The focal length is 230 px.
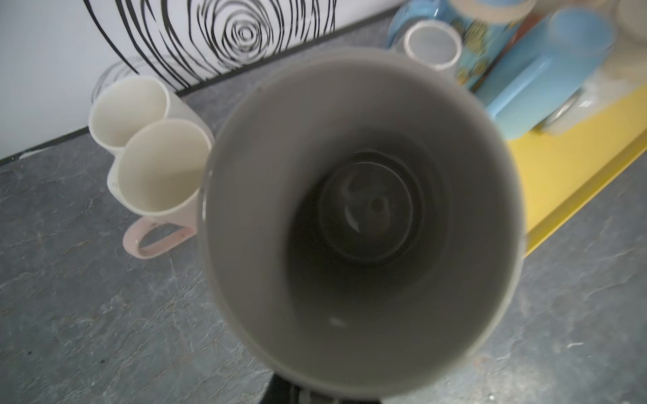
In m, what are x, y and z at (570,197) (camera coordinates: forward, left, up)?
(0.267, -0.295, 0.009)

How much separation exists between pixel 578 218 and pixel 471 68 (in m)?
0.206

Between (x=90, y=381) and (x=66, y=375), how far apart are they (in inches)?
1.12

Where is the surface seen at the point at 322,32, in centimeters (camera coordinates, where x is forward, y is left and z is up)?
(38.0, -0.3, 27.3)

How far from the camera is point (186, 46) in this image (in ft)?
1.057

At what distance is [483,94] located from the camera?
0.276 meters

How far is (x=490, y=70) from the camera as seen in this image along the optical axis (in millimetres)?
269

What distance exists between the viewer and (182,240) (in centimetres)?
23.5

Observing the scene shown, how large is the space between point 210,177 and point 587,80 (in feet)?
1.245

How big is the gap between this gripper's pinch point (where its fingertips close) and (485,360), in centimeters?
23.7

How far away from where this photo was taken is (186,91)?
1.148 ft

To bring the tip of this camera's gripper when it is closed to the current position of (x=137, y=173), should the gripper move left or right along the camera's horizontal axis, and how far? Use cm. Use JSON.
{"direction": "left", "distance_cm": 16.1}

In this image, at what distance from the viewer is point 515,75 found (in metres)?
0.229

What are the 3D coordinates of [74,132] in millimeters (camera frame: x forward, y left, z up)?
(345, 378, 105)

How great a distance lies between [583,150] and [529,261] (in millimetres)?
157

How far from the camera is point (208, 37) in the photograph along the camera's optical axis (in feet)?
1.062

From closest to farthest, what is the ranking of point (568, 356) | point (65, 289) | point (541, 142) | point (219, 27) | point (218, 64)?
point (568, 356) → point (65, 289) → point (541, 142) → point (219, 27) → point (218, 64)

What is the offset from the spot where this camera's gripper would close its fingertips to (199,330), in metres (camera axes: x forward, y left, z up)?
(0.153, 0.132, -0.076)

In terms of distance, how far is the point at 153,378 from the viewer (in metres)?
0.236

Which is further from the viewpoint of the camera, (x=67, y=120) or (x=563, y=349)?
(x=67, y=120)

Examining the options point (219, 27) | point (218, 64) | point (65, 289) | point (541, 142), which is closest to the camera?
point (65, 289)

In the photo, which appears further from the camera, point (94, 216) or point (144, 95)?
point (94, 216)

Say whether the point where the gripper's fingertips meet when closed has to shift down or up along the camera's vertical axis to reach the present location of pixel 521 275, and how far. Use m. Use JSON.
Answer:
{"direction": "down", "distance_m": 0.022}

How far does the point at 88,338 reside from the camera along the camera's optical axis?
24.9cm

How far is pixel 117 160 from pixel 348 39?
1.099ft

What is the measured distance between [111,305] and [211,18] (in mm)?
360

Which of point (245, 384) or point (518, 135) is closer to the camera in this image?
point (245, 384)
